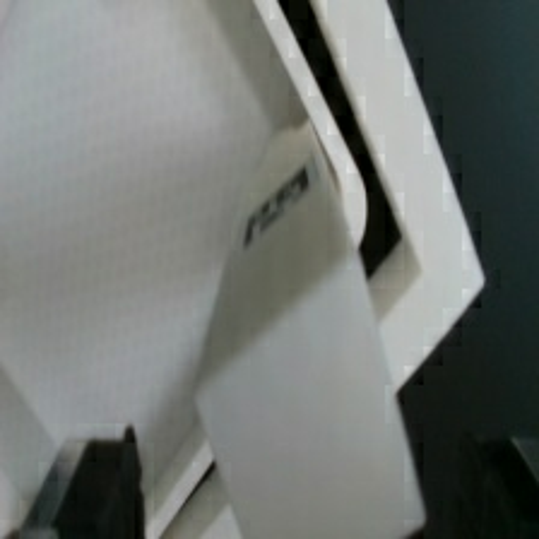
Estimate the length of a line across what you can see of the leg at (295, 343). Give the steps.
Actual size ≈ 3.0 cm
Endpoints: (204, 366), (374, 324)
Apparent size = √((374 - 204)² + (366 - 324)²) = 175 px
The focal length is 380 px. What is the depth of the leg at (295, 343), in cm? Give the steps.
Depth = focal length · actual size / apparent size = 380 · 3.0 / 175 = 6.5 cm
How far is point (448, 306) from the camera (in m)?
0.170
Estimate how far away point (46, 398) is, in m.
0.210
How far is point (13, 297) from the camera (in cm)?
19.9
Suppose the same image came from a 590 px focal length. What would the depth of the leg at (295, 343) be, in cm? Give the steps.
Depth = focal length · actual size / apparent size = 590 · 3.0 / 175 = 10.1 cm
